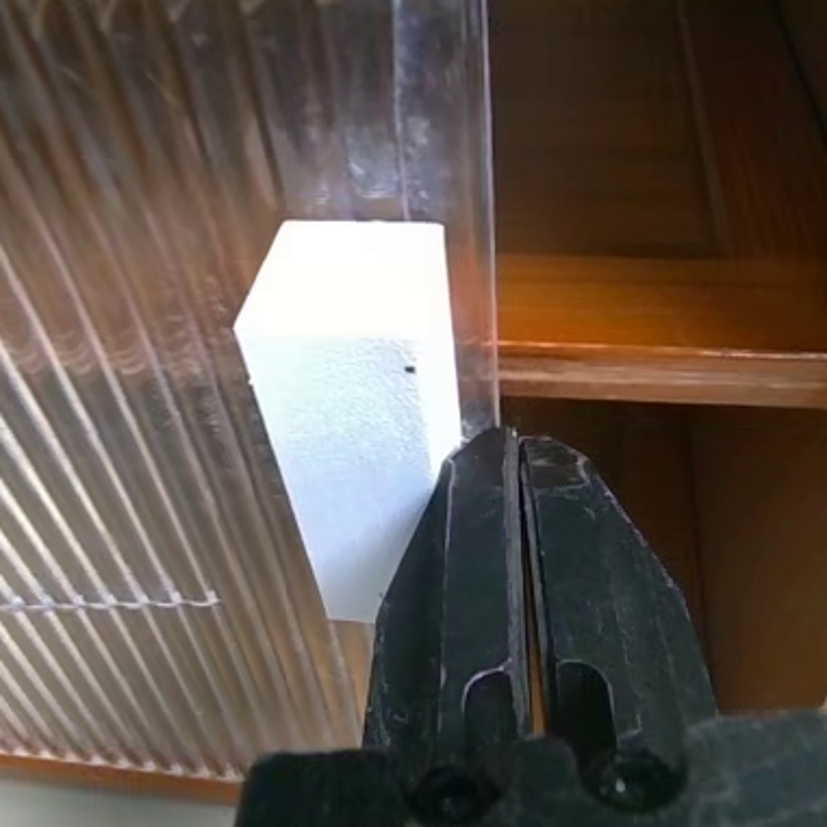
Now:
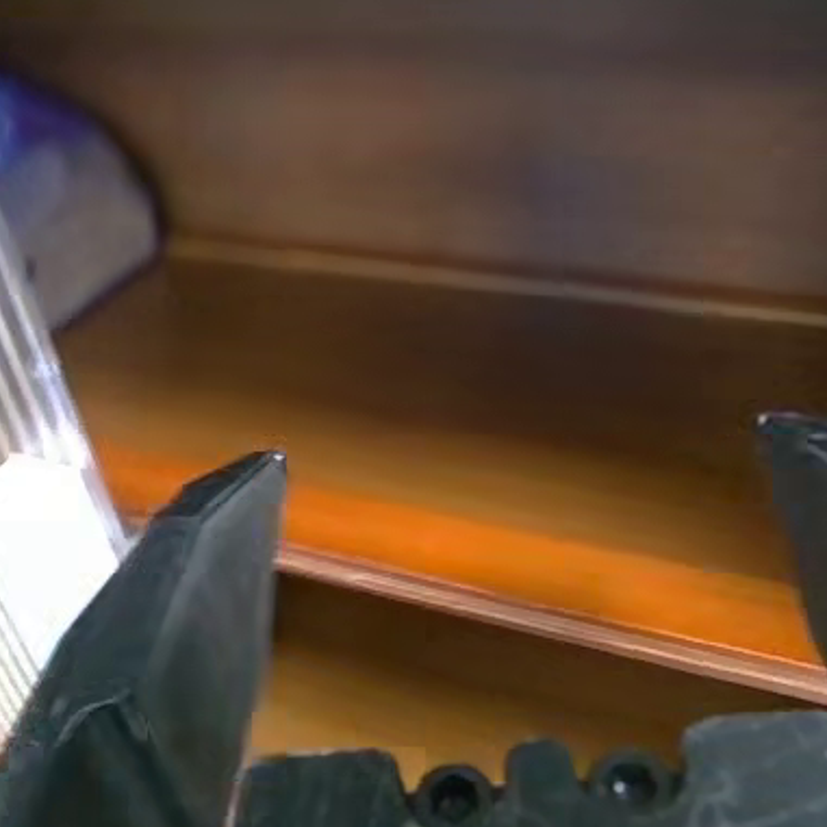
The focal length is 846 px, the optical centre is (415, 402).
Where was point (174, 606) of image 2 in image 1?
on the gripper
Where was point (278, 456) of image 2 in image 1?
moved
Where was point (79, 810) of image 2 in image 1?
on the gripper
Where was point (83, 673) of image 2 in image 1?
on the gripper
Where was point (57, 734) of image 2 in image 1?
on the gripper
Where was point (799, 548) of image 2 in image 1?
on the gripper
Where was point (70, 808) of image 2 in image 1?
on the gripper
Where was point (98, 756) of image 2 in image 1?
on the gripper
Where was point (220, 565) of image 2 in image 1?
on the gripper
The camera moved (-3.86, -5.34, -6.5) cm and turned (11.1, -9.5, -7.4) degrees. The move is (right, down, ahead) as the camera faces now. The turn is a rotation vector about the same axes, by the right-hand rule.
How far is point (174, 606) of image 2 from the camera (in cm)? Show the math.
Match in image 1: it moves with the camera, so can't triangulate
Depth ≈ 7.6 cm
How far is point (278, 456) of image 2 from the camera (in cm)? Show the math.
Match in image 1: it moved, so can't triangulate
Depth ≈ 11.0 cm
